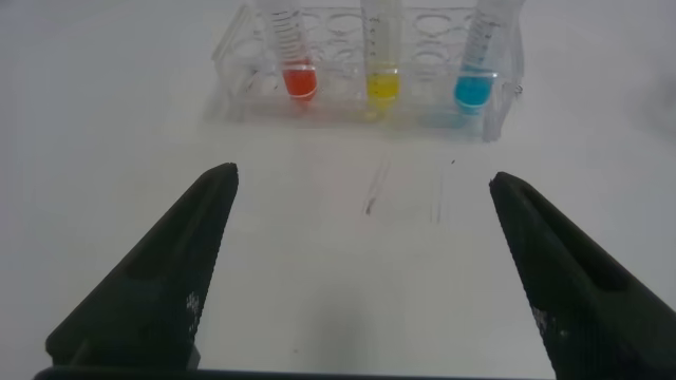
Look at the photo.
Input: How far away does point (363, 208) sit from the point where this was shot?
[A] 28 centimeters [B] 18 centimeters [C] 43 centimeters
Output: [A] 28 centimeters
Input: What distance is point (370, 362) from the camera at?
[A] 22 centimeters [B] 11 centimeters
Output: [A] 22 centimeters
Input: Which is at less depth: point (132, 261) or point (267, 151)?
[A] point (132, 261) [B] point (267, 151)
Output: [A] point (132, 261)
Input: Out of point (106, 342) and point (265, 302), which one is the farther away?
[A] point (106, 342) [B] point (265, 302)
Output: [B] point (265, 302)
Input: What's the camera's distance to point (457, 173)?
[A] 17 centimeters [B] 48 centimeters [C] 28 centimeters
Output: [C] 28 centimeters
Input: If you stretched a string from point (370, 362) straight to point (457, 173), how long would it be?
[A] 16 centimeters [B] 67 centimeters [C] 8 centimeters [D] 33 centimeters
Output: [A] 16 centimeters
